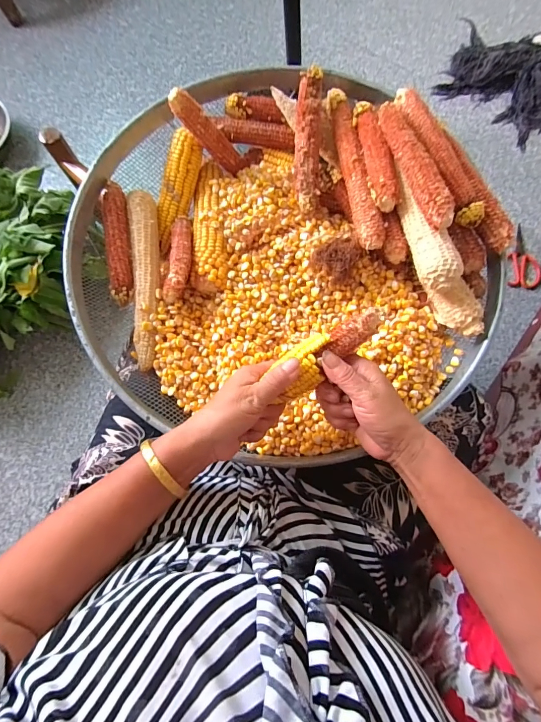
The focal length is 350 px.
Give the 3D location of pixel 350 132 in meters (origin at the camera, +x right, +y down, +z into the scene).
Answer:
(0.099, -0.282, 0.437)

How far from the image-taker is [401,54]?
1037 millimetres

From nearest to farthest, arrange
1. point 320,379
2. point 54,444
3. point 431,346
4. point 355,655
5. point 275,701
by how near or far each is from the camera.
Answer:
1. point 275,701
2. point 355,655
3. point 320,379
4. point 431,346
5. point 54,444

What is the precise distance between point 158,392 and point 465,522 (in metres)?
0.331

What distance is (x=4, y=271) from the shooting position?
28.48 inches

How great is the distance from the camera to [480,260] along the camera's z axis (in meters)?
0.403

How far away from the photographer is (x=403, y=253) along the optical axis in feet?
1.376

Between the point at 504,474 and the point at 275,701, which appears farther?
the point at 504,474

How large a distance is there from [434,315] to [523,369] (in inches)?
8.96

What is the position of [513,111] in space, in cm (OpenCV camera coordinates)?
(65.9, -67.8, 96.1)

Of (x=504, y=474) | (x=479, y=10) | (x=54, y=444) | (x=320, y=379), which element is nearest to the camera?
(x=320, y=379)

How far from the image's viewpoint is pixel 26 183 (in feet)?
2.558

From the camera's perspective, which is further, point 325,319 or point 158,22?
point 158,22

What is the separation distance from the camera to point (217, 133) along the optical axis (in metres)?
0.452

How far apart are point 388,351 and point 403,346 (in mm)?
18

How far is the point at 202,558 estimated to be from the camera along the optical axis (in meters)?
0.284

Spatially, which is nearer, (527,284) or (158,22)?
(527,284)

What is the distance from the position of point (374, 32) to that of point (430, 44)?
0.559 ft

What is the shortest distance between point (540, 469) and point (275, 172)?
501 millimetres

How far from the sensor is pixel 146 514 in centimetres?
30.4

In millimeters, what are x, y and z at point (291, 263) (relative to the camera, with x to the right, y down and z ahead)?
(28, -125, 458)

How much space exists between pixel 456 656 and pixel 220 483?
0.276 m

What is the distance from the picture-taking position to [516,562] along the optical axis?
10.56 inches
